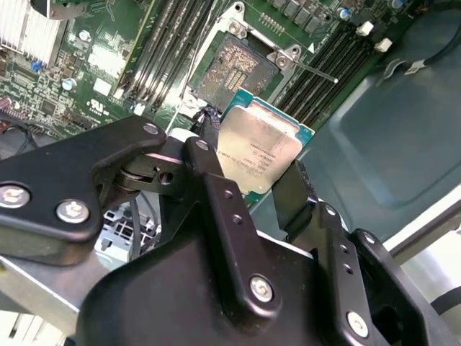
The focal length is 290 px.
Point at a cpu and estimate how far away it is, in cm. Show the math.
Pixel: (259, 148)
Opposite edges: (221, 122), (285, 171)
Span in the image = sqrt((285 - 221)^2 + (171 - 122)^2) = 81 px
True span ≈ 4.4 cm
Distance from the camera = focal length * true span / span in the image = 290 * 4.4 / 81 = 15.8 cm
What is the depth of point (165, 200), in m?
0.113
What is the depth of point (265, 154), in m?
0.150
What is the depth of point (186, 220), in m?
0.093
